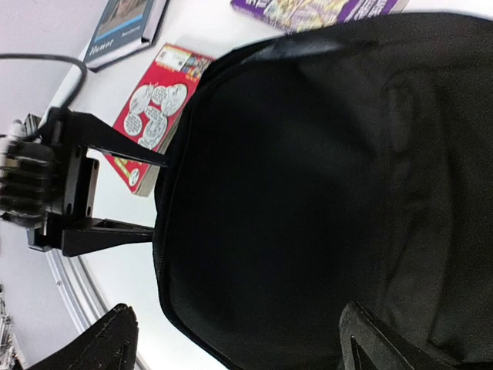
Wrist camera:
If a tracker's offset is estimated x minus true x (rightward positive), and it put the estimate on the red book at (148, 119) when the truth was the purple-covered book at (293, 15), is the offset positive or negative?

negative

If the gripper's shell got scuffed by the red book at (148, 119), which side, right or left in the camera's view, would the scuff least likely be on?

right

